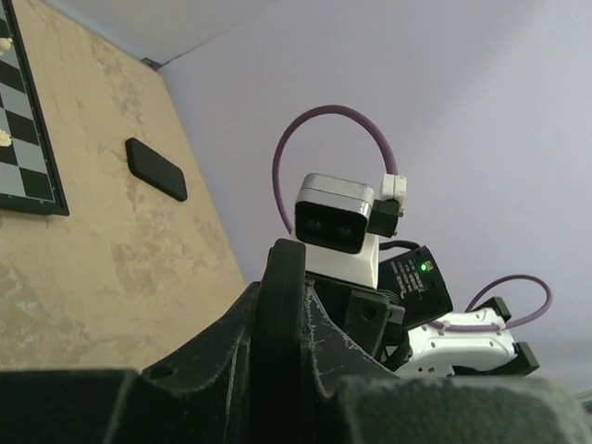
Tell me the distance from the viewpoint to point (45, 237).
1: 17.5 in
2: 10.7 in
1
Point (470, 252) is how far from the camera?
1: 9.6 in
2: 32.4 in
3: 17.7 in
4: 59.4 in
2
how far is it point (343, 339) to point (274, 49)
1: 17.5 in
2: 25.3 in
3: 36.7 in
3
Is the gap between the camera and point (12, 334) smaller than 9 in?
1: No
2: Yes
1
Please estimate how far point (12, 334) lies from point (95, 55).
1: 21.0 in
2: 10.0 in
1
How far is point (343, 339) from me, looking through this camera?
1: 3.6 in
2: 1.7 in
1
